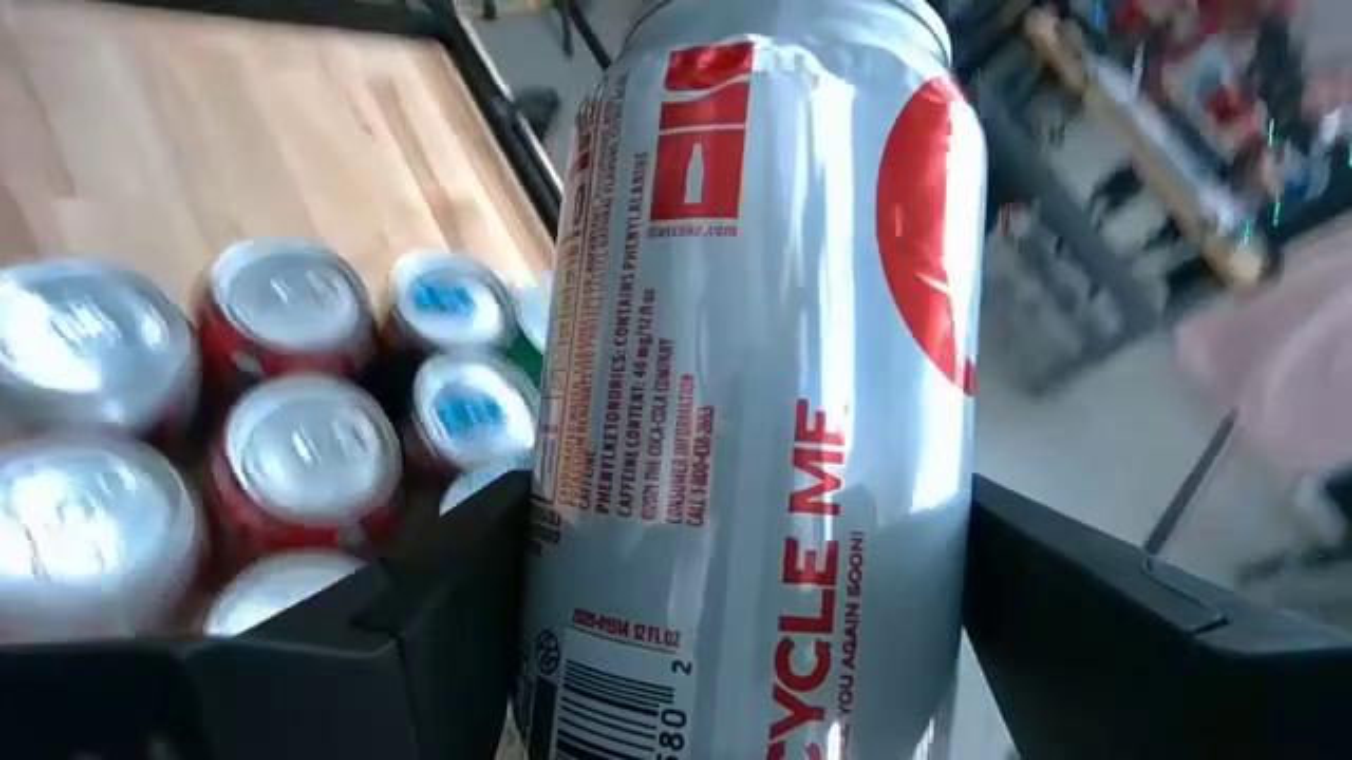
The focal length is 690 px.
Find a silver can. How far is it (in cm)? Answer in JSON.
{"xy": [761, 381], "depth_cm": 7.5}
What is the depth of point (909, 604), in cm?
7.8
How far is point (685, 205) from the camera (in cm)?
7.9
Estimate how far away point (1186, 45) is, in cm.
258.6
